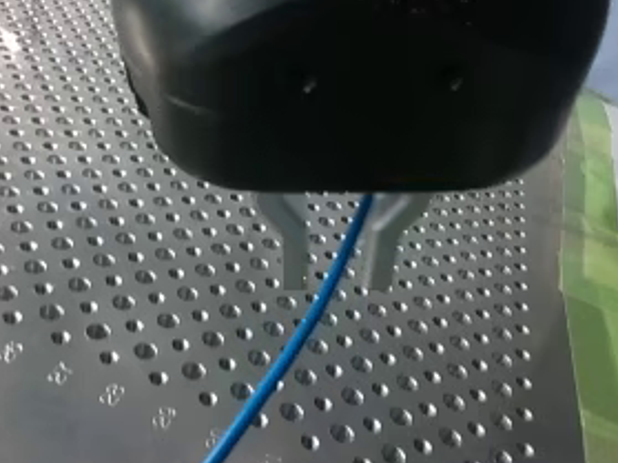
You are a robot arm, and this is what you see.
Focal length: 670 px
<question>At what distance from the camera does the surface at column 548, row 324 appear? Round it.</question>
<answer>0.35 m</answer>
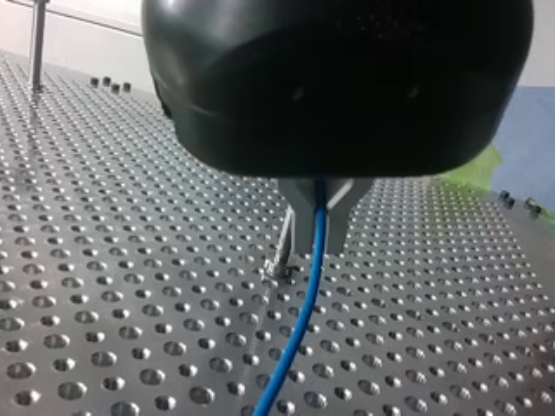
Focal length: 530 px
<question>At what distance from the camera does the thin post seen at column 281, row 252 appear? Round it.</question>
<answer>0.30 m</answer>
